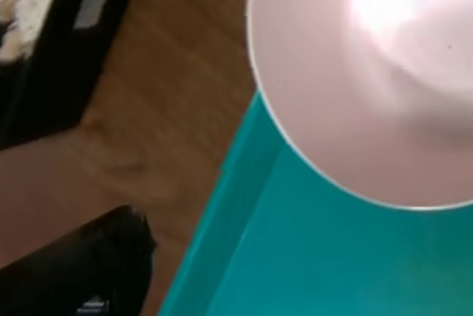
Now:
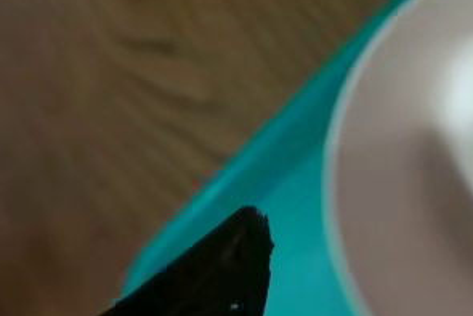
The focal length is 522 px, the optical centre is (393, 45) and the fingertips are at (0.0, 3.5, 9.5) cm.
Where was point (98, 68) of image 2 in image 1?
[97, 198]
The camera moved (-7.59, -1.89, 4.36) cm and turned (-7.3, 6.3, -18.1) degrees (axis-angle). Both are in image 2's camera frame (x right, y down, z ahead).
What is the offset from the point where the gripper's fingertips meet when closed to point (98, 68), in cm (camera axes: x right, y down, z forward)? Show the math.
Match in image 1: (97, 198)
Lens distortion: small
Without the rotation = (97, 198) rotated by (7.3, -6.3, 18.1) degrees = (-2, 25)
Disparity in x = -2 − 98 = -100 px
Pixels from centre = -2 − 393 = -395 px
Depth = (focal length × move right − pixels from centre × move ahead) ÷ disparity = (522 × (-7.59) − (-395) × 4.36) ÷ (-100) = (-3961.98 − (-1722.2)) ÷ (-100) = -2239.78 ÷ (-100) = 22.4 cm
Right of the camera = (x − centre x) × depth ÷ focal length = (98 − 393) × 22.4 ÷ 522 = -12.7 cm
Down from the camera = (y − centre y) × depth ÷ focal length = (68 − 45) × 22.4 ÷ 522 = 1.0 cm
Offset = (right, down, depth) − fingertips = (-12.7, 1.0, 22.4) − (0.0, 3.5, 9.5) = (-12.7, -2.5, 12.9) cm
Would the fingertips close on that exact spot? no
